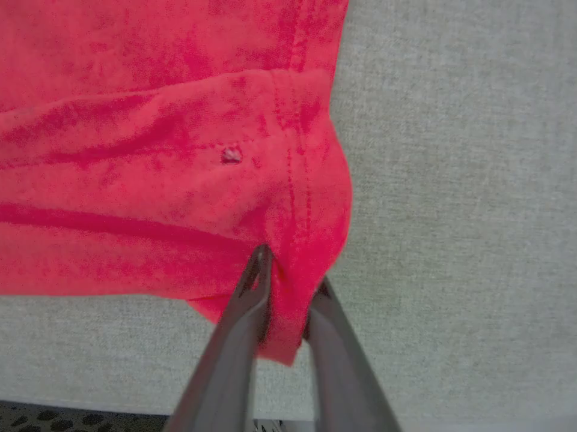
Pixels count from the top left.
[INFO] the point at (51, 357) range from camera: 5 inches
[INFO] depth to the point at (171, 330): 5 inches
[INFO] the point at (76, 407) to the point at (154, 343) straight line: 2 inches
